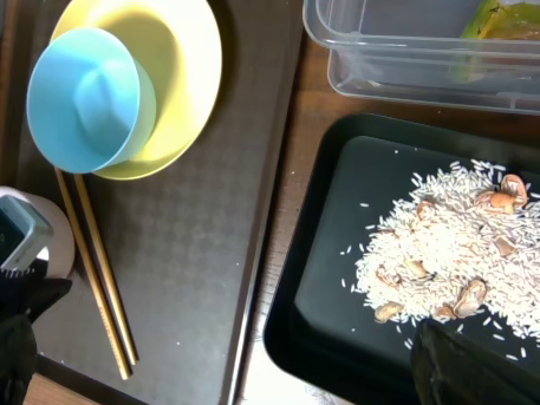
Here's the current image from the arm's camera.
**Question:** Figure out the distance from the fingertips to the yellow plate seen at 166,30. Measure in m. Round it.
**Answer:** About 0.31 meters straight-line.

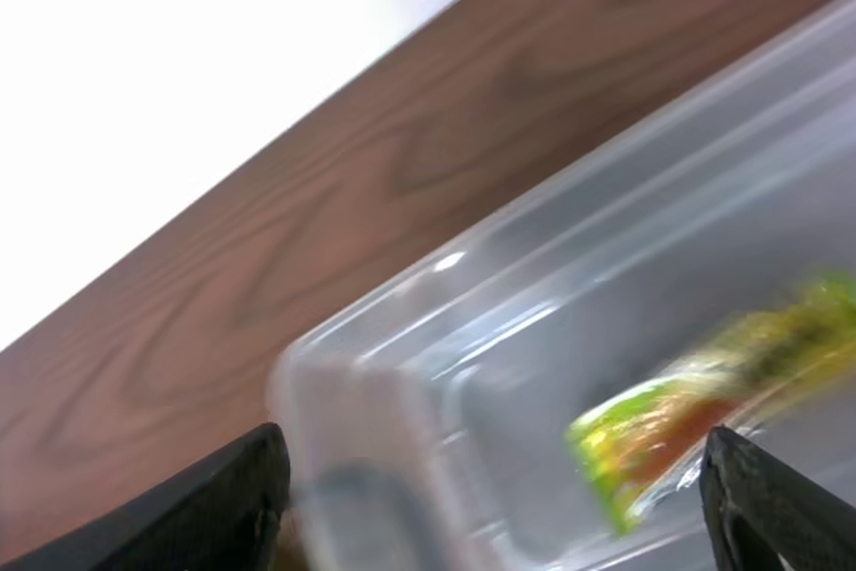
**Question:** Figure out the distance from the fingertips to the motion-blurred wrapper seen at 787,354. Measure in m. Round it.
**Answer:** About 0.17 meters straight-line.

